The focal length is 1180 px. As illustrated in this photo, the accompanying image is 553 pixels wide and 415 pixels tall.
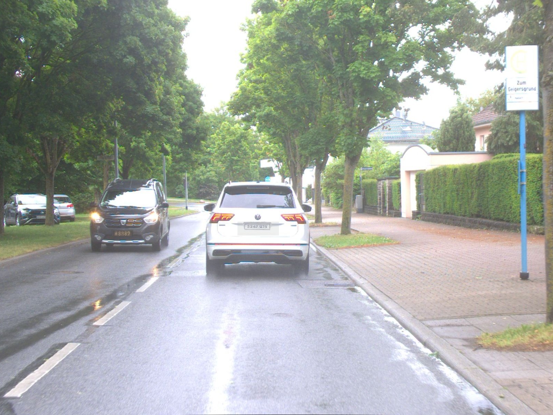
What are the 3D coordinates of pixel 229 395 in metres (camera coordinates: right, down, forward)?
(-0.34, 1.35, 8.60)

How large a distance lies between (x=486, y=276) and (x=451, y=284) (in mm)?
914

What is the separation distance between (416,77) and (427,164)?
73.8 ft

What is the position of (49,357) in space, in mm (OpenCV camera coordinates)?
(-1987, 1298, 10365)

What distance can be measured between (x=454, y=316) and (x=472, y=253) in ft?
33.7

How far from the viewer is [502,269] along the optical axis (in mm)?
19335

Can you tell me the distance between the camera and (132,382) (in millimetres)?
9153

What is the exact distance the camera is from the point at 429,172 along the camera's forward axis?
173ft

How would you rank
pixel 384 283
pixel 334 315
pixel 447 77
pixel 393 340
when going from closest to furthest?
1. pixel 393 340
2. pixel 334 315
3. pixel 384 283
4. pixel 447 77

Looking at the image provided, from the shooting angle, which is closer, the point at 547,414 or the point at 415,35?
the point at 547,414

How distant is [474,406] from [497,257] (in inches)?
556

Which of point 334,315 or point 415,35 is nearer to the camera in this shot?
point 334,315

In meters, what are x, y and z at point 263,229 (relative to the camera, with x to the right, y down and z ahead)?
(-0.21, 0.36, 19.63)

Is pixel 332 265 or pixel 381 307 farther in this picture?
pixel 332 265

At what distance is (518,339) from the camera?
1091 centimetres

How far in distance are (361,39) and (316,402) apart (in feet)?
89.3

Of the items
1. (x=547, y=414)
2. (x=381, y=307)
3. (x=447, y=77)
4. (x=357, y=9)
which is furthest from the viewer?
(x=447, y=77)

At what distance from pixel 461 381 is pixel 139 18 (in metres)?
26.2

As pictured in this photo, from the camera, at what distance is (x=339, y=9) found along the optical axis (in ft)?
116

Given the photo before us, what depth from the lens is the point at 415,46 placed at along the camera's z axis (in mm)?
32869

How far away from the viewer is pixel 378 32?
116 feet

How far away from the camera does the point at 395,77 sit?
34086 millimetres

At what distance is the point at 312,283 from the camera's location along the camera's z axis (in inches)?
735
